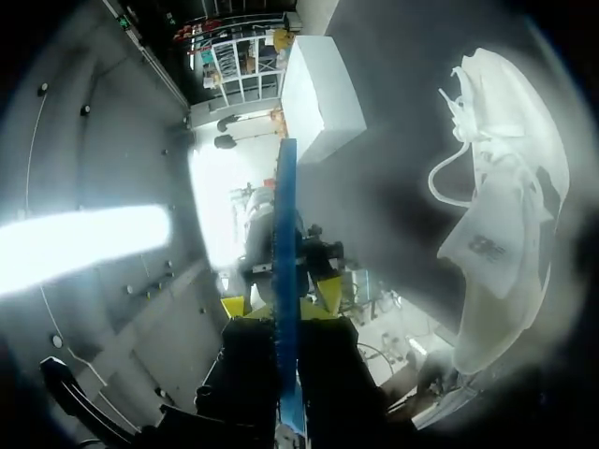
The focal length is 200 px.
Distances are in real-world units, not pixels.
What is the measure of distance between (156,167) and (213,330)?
13.825 feet

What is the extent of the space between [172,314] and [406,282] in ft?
12.226

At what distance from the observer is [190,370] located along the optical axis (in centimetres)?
270.9

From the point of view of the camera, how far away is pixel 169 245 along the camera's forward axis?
3.507 metres

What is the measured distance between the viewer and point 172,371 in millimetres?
2156

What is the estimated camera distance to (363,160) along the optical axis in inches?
16.52

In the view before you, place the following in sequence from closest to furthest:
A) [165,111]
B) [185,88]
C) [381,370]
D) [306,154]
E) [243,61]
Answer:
[306,154], [381,370], [243,61], [165,111], [185,88]

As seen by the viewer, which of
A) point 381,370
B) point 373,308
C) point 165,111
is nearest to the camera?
point 381,370

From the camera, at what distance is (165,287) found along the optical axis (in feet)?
9.074

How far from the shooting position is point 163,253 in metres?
3.187

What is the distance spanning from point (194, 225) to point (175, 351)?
3103mm

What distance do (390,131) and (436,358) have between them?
1131 millimetres

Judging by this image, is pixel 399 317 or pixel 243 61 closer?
pixel 399 317

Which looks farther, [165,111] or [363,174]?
[165,111]

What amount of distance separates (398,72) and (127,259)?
3.288 metres

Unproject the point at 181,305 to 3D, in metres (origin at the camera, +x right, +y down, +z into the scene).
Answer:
(-2.185, 1.532, 3.187)

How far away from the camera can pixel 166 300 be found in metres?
2.676

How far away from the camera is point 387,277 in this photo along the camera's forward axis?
428 mm

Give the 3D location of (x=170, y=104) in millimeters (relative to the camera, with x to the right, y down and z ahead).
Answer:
(-2834, -2839, 3264)

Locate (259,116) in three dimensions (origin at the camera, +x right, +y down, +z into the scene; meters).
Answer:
(-0.849, -2.796, 4.401)

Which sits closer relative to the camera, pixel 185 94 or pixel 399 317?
pixel 399 317

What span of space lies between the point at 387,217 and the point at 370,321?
8.062 feet

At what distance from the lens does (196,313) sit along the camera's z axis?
3755 mm
